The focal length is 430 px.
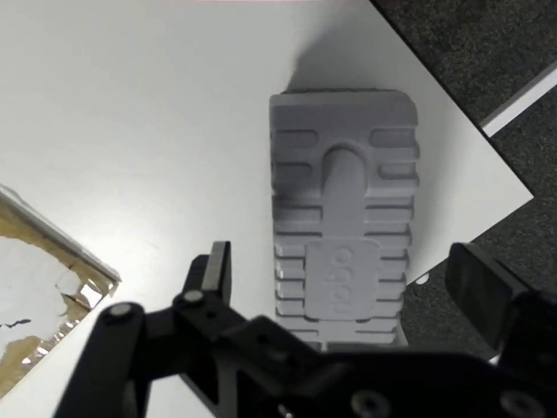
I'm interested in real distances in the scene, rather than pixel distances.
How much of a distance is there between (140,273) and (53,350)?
0.275ft

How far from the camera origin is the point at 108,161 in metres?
0.202

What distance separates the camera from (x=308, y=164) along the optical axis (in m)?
0.146

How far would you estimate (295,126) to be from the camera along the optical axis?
0.144 metres

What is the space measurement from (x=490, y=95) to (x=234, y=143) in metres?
0.865

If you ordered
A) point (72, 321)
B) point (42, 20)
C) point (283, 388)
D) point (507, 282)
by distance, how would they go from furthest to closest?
point (72, 321) > point (42, 20) > point (507, 282) > point (283, 388)

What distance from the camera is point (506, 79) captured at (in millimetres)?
883

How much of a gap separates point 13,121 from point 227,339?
165 millimetres

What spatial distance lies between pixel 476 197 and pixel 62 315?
23.1cm

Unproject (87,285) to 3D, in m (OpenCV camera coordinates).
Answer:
(-0.105, 0.042, 0.231)

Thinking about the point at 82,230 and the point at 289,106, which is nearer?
the point at 289,106

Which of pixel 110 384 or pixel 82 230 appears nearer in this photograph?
pixel 110 384

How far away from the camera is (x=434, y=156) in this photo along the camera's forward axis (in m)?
0.197

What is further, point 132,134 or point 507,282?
point 132,134

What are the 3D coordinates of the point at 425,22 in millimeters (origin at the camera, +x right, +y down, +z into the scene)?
(288, -364, 841)

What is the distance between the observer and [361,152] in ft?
0.476

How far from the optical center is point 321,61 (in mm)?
180

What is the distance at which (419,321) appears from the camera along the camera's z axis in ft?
3.785

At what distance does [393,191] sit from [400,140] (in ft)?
0.057

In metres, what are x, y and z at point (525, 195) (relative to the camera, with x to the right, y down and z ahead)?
(0.118, -0.007, 0.206)

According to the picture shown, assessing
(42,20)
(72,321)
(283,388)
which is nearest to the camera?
(283,388)

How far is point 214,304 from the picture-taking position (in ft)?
0.370

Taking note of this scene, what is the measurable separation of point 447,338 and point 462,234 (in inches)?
42.23
